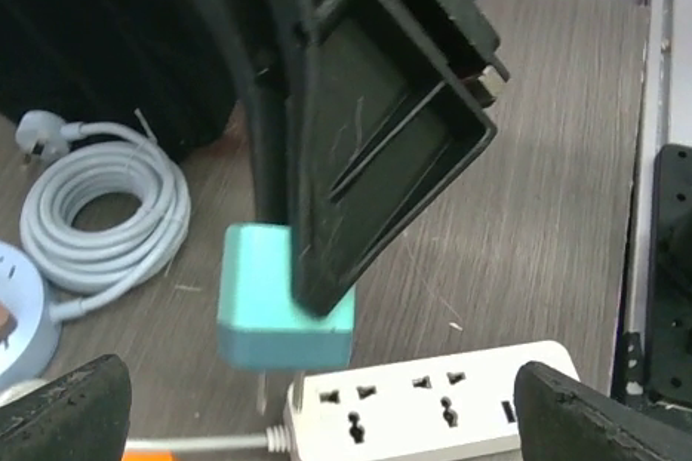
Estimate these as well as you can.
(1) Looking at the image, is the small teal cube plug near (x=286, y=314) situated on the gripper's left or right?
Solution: Left
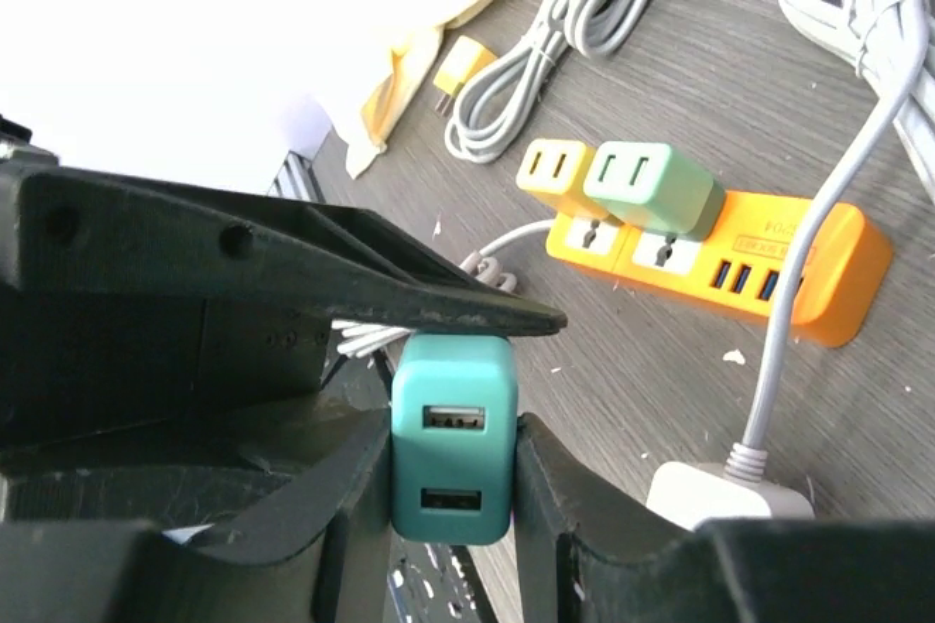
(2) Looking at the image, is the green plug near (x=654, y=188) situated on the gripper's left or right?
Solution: Right
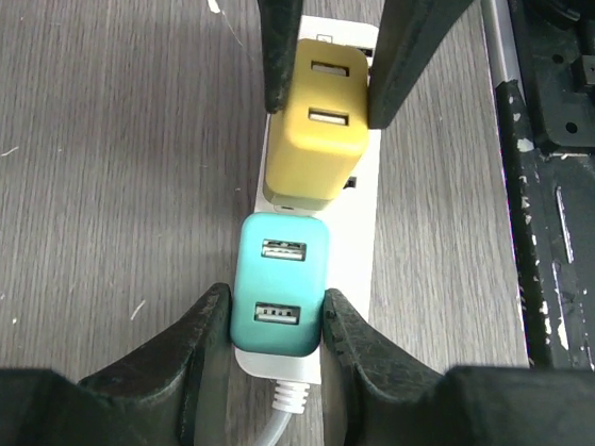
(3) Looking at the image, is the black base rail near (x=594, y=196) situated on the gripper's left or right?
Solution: Right
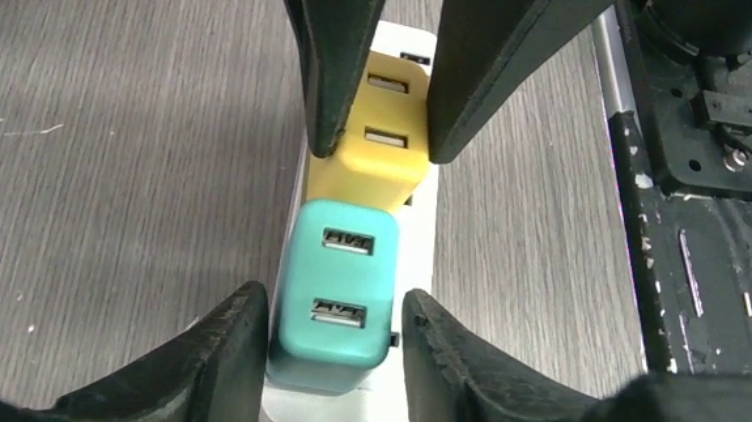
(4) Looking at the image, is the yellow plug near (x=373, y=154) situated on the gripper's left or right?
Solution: Right
